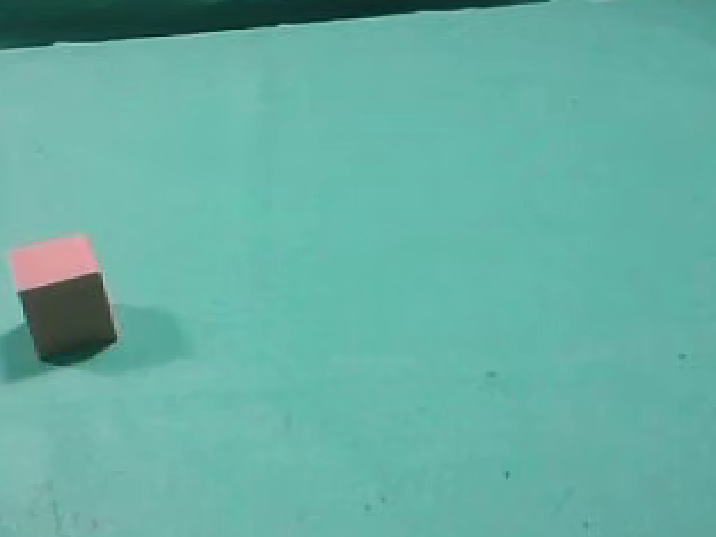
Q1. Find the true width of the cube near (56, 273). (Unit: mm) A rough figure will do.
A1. around 30 mm

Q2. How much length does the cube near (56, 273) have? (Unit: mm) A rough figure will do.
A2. around 43 mm

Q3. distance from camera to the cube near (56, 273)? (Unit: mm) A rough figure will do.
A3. around 410 mm

